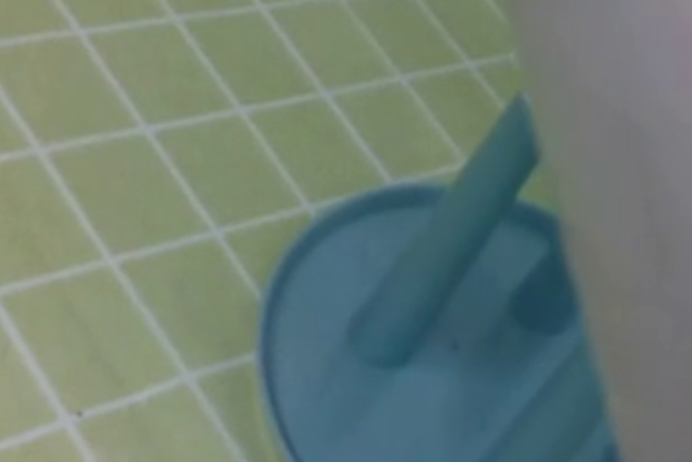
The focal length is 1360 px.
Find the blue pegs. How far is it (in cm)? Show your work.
Pixel: (453, 223)
Endpoints: (431, 219), (479, 253)
Size in the image = √((479 - 431)² + (253 - 219)²) = 59 px
Real size ≈ 1.8 cm
Depth = focal length · real size / size in the image = 1360 · 1.8 / 59 = 41.5 cm
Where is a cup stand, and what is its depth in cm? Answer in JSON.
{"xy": [376, 426], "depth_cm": 44.0}
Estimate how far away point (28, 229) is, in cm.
43.5
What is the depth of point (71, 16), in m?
0.506
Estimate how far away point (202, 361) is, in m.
0.432
